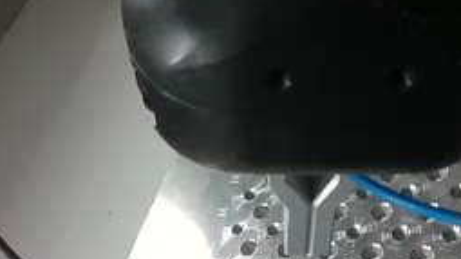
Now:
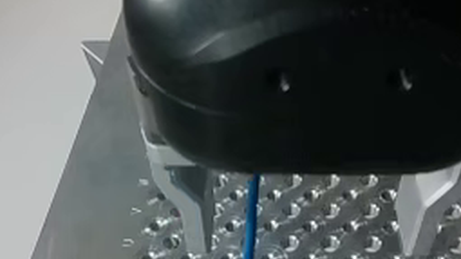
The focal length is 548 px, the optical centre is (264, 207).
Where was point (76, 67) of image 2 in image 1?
out of view
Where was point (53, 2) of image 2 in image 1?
out of view
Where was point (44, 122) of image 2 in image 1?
out of view
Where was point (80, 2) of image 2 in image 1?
out of view
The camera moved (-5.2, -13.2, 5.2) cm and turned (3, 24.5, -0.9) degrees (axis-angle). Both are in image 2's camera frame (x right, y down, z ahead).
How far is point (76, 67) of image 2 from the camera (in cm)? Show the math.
Same point in image 1: out of view, so can't triangulate
Depth ~ 40.2 cm
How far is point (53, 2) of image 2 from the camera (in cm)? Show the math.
Same point in image 1: out of view, so can't triangulate
Depth ~ 46.4 cm
